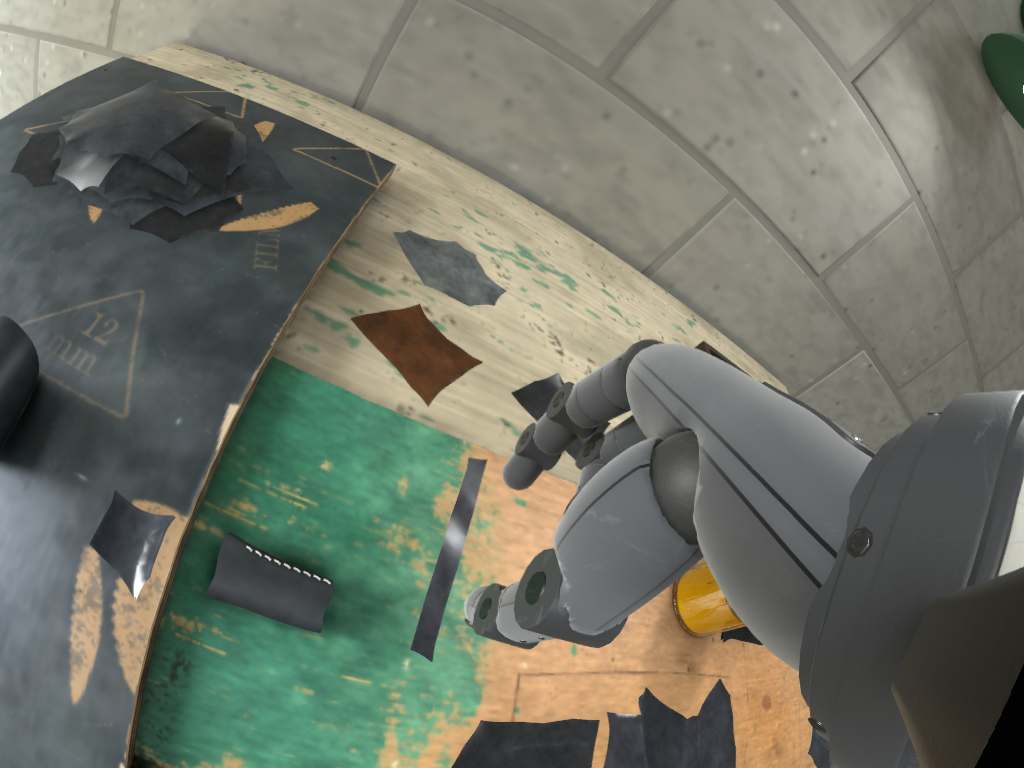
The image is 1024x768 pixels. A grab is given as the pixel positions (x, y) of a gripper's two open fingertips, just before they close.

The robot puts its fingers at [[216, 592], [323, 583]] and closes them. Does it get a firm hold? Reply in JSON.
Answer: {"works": false, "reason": "too_narrow"}

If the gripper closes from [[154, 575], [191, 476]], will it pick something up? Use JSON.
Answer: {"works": false, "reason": "misses"}

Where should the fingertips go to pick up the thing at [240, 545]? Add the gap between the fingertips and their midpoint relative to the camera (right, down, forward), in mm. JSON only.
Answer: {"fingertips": [[259, 642], [283, 538]], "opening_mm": 47, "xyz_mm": [-98, 84, 147]}

